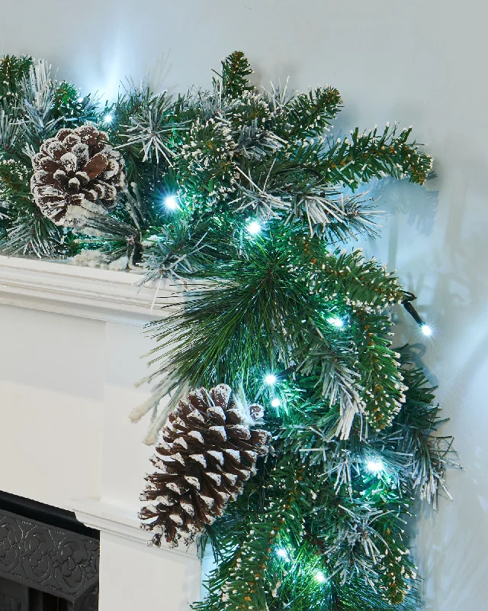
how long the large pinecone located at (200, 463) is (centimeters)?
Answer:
close to 10 centimeters
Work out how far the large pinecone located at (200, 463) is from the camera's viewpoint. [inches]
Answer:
It's 23 inches away.
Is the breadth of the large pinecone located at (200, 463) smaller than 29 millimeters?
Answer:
no
